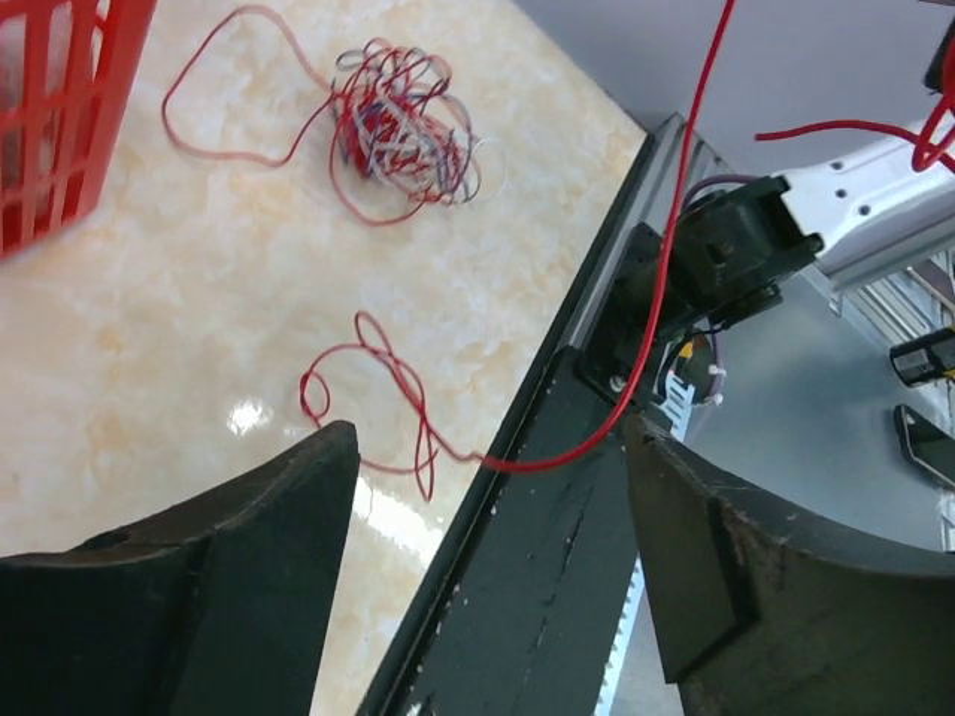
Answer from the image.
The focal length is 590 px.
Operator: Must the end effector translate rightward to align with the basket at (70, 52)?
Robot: nope
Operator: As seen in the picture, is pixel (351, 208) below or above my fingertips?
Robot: above
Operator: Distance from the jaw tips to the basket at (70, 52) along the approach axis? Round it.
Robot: 5 inches
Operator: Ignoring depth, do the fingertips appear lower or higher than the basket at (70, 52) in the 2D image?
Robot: lower
